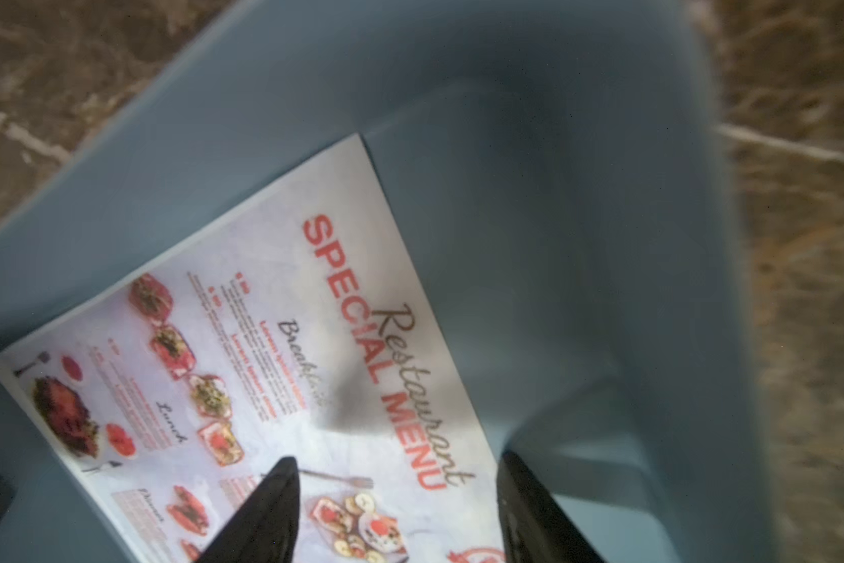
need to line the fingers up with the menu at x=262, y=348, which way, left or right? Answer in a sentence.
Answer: From the hand's current position, the menu at x=262, y=348 is to the left.
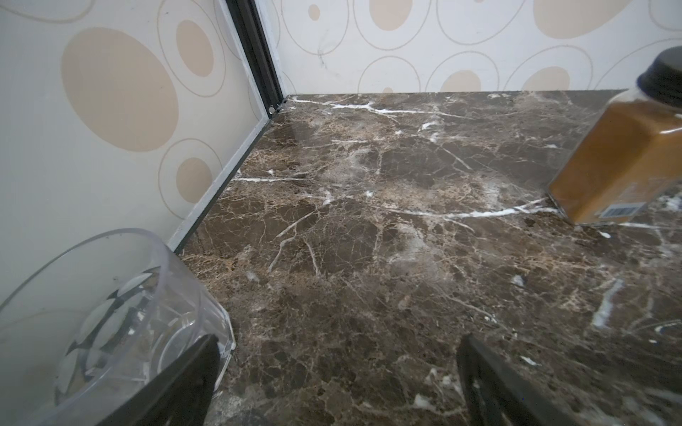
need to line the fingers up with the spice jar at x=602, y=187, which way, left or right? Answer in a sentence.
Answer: From the hand's current position, the spice jar at x=602, y=187 is to the right.
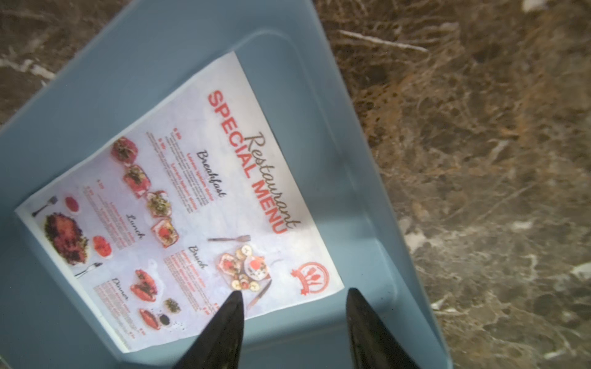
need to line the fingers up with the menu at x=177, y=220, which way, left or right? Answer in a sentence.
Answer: From the hand's current position, the menu at x=177, y=220 is to the left.
